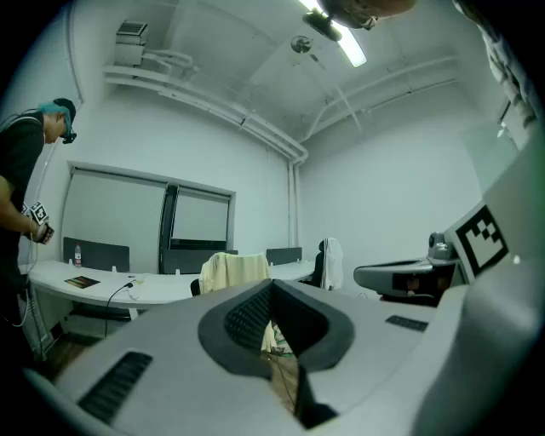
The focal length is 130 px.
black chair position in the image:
(194, 287)
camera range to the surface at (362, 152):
1.77 metres.
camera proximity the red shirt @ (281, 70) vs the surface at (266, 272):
Not in this picture.
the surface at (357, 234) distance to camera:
1.74 metres.
